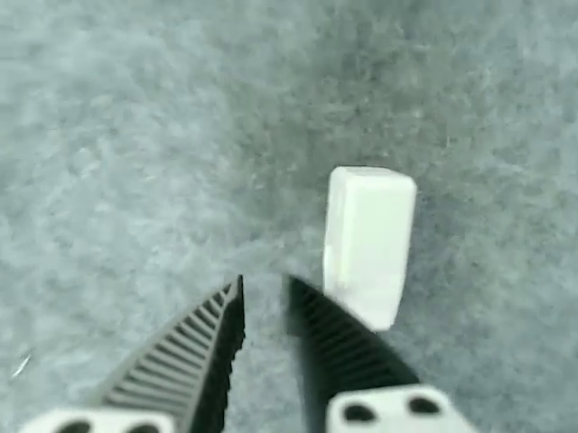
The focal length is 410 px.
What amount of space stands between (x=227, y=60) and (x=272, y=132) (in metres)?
0.028

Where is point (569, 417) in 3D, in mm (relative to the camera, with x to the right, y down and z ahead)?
(120, 86, 173)

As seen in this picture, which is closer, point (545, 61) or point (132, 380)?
point (132, 380)

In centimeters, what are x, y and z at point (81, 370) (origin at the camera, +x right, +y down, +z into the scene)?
(-8.0, 6.0, 15.9)

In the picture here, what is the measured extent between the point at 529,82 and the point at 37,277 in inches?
7.43

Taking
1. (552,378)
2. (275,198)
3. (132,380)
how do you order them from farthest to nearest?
(552,378)
(275,198)
(132,380)

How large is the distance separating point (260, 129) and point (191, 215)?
3.9 cm

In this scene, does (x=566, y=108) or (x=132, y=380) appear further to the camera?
(x=566, y=108)

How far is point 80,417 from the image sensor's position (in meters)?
0.070

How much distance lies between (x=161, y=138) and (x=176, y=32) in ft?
0.115

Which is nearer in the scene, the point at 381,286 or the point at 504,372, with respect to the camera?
the point at 381,286

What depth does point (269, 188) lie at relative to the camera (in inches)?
5.74

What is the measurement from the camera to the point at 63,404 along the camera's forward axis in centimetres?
16.2

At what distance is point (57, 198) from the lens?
0.471ft

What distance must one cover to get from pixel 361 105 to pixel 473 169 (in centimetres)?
4.7

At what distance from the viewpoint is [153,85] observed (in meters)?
0.137

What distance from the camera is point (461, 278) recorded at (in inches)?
6.16

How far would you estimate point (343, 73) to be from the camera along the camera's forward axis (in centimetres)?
13.9

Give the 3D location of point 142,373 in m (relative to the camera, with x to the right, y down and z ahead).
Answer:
(-0.030, 0.032, 0.084)

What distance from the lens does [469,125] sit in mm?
144

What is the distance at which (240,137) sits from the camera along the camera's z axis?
142 mm

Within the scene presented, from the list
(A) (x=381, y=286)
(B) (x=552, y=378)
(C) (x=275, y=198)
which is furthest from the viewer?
(B) (x=552, y=378)

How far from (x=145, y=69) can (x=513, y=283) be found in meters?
0.155
